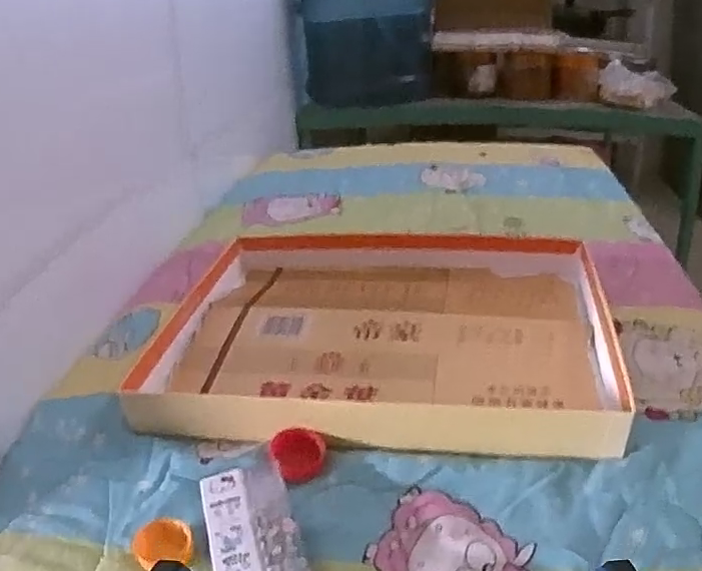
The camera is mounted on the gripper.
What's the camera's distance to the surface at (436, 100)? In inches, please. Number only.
47.2
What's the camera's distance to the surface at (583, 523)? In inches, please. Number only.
10.7
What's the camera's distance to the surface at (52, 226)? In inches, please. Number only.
17.6
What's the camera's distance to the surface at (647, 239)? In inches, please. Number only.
22.5
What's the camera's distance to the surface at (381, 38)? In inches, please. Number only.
45.5
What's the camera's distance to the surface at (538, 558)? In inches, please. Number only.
10.0
